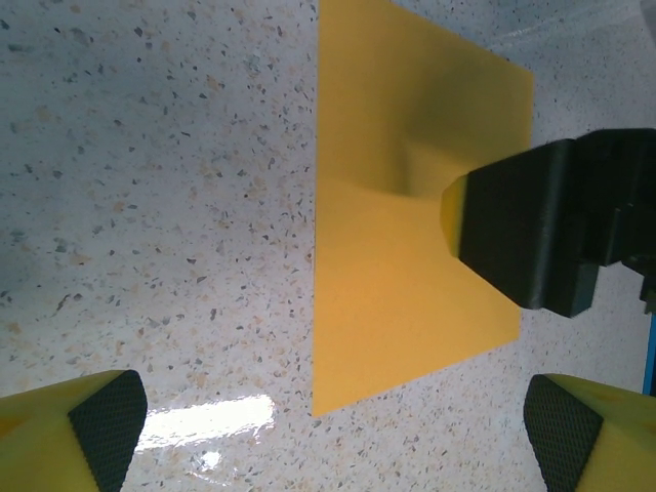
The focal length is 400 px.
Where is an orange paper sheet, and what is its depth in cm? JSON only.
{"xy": [420, 107], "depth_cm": 21.2}
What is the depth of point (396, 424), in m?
0.22
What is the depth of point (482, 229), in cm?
15.6
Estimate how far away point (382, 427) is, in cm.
21.3
